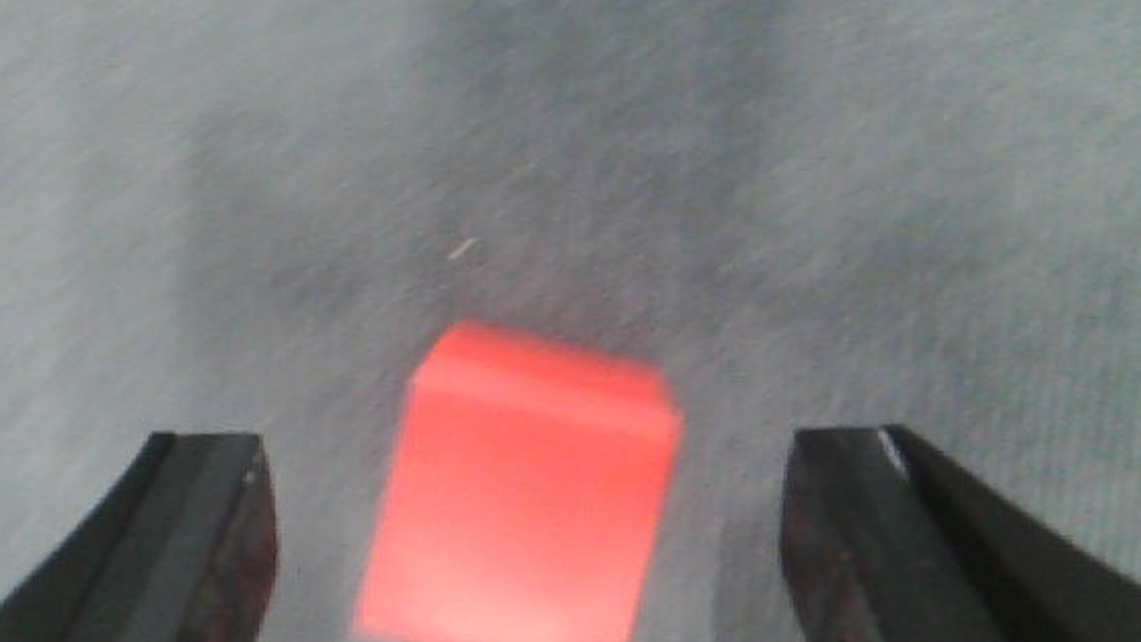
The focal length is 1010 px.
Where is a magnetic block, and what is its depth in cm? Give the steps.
Pixel: (537, 447)
Opposite edges: (392, 475), (651, 539)
Size in pixels = sqrt((651 - 392)^2 + (539 - 475)^2) = 267 px
Actual size ≈ 3.5 cm
Distance from the camera = focal length * actual size / size in pixels = 1010 * 3.5 / 267 = 13.2 cm
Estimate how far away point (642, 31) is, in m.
0.166
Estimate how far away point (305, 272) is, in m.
0.168
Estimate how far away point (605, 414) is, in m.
0.135
